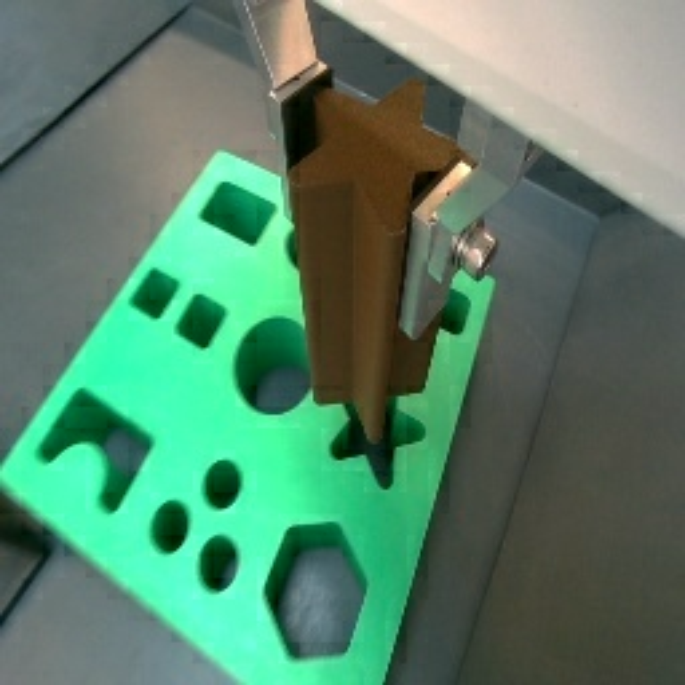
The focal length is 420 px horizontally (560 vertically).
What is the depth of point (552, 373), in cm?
31.9
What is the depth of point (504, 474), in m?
0.288
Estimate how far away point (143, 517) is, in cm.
22.7
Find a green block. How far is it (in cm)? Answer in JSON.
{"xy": [151, 402], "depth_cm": 25.4}
